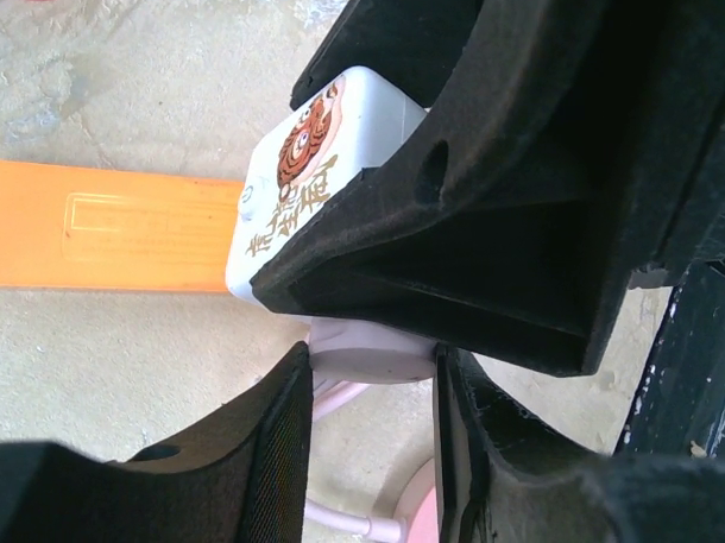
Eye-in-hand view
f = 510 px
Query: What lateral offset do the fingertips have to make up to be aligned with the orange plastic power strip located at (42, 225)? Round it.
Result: 14 cm to the left
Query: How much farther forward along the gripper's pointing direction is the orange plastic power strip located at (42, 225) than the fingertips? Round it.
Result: approx. 6 cm
